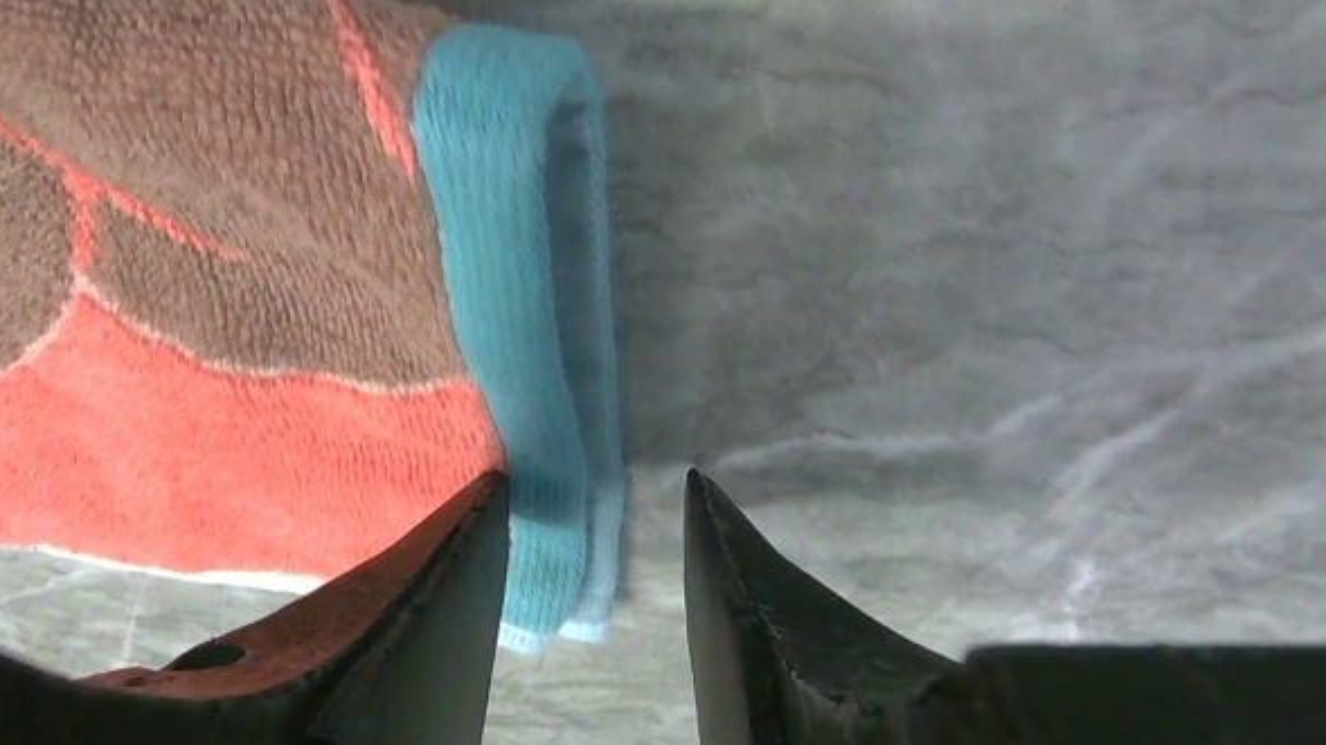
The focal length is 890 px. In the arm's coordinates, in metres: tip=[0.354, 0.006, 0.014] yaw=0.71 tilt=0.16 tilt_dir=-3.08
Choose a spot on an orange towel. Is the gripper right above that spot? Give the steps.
Orange towel: at (156, 302)
Spot straight below the gripper: (592, 496)
Offset right in the picture: about -0.062 m
Offset up in the picture: about 0.038 m
Picture right, in the arm's axes = (cos(yaw), sin(yaw)) = (cos(0.71), sin(0.71)) = (0.758, 0.652)
Picture up, in the arm's axes = (-sin(yaw), cos(yaw)) = (-0.652, 0.758)
Move = offset right * picture right + offset up * picture up = -0.062 * (0.758, 0.652) + 0.038 * (-0.652, 0.758) = (-0.072, -0.012) m
New position = tip + move = (0.354, 0.006) + (-0.072, -0.012) = (0.282, -0.006) m
Length of the move = sqrt((-0.072)^2 + (-0.012)^2) = 0.073 m
Lined up (within 0.02 m)? 0.073 >= 0.02, so no
